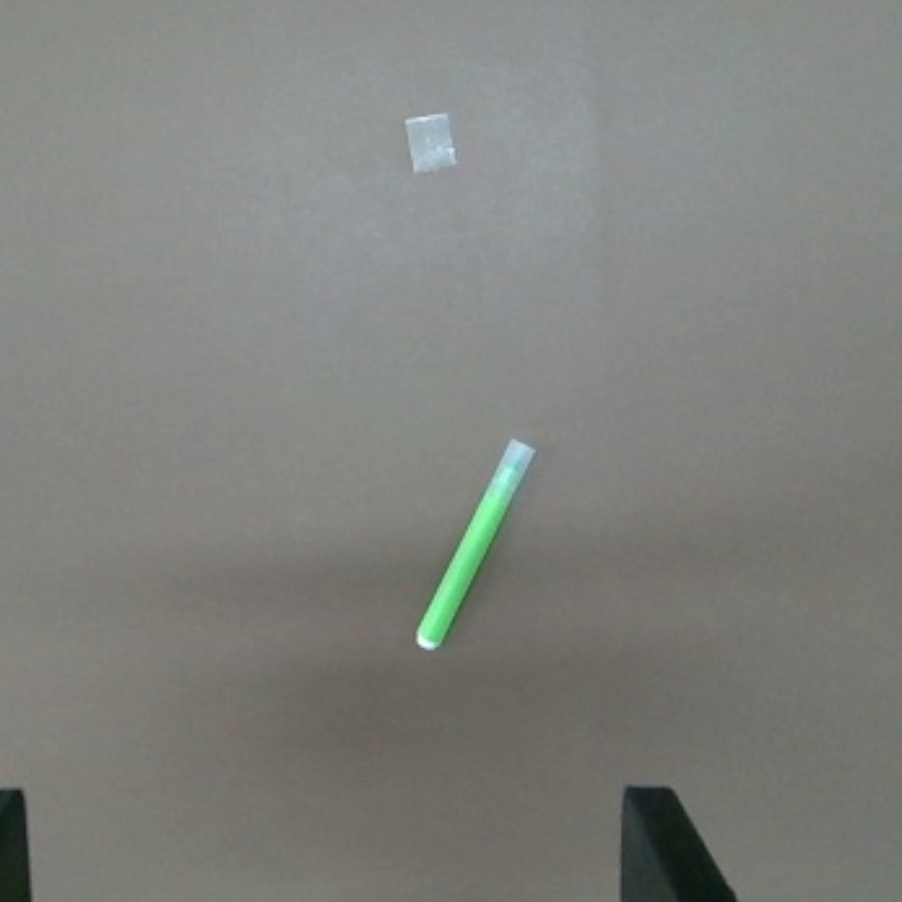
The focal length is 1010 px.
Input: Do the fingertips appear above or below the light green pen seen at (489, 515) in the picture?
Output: In the picture, the fingertips are below the light green pen seen at (489, 515).
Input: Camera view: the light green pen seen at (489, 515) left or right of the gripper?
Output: That's right.
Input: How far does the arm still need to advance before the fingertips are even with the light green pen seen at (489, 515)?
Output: About 40.7 centimeters, forward only.
